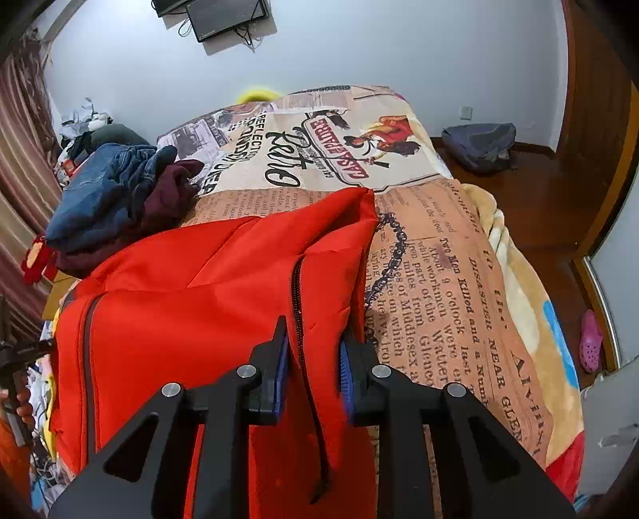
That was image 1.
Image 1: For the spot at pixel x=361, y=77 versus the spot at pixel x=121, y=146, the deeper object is the spot at pixel x=361, y=77.
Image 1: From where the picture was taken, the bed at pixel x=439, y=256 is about 7.2 inches away.
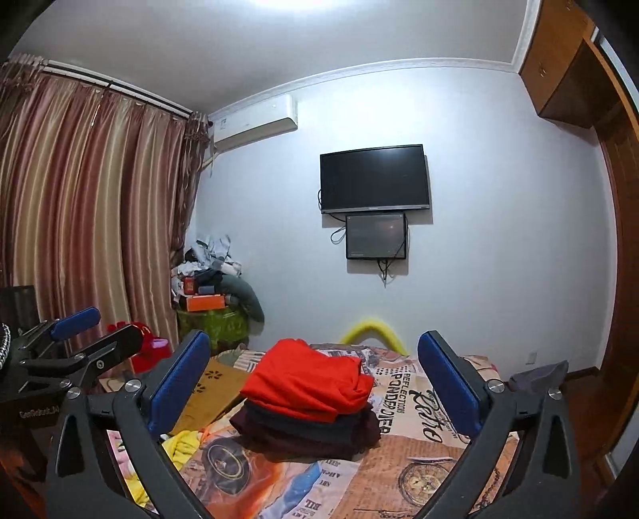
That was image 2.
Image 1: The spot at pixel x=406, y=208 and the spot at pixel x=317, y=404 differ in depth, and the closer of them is the spot at pixel x=317, y=404.
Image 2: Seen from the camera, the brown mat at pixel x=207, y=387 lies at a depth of 33.1 inches.
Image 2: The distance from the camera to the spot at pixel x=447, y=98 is 51.3 inches.
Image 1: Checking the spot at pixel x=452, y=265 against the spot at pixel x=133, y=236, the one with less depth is the spot at pixel x=452, y=265.
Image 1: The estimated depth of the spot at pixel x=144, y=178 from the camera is 12.0 inches.
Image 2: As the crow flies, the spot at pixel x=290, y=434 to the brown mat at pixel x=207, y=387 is 22.5 inches.
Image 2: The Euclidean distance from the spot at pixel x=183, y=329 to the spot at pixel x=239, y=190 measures 49.6 inches.
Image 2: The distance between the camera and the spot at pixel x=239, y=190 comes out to 79.5 inches.
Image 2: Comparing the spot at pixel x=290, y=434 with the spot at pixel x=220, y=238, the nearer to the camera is the spot at pixel x=290, y=434.
